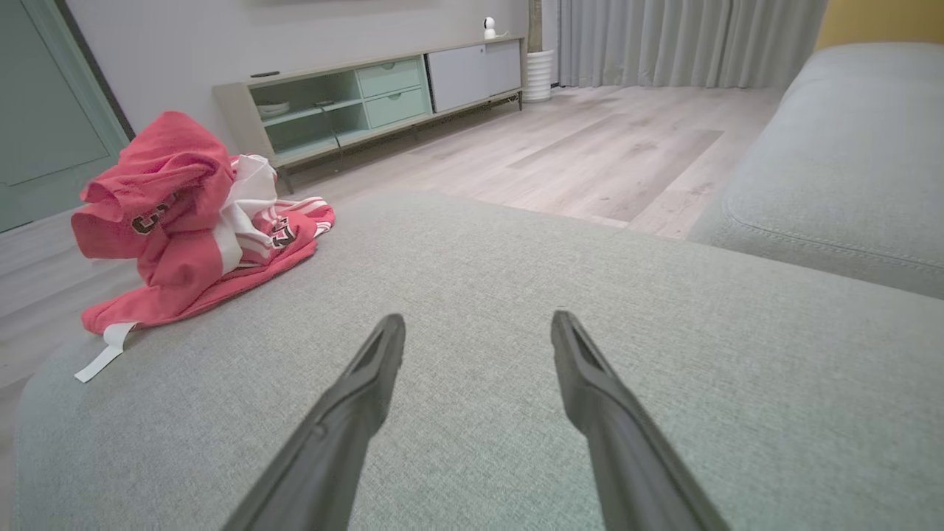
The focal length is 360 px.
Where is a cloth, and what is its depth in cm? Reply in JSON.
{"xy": [185, 212], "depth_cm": 29.3}
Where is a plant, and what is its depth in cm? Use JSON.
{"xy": [535, 41], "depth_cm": 292.1}
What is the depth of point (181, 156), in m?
0.280
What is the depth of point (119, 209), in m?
0.241
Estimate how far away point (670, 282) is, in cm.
25.6
